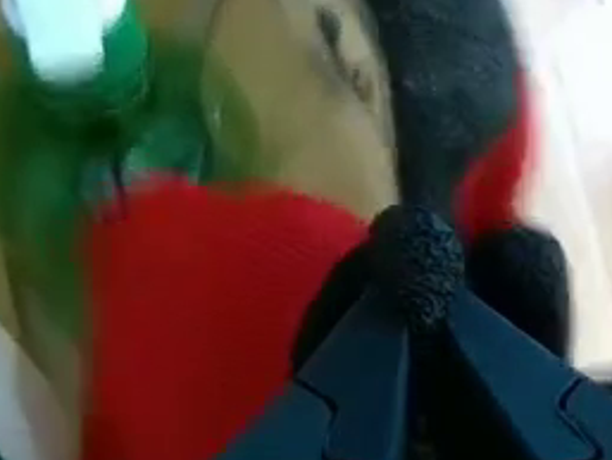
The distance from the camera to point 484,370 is 0.079m.
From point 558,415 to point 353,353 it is 0.023m.
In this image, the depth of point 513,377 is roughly 0.076m.
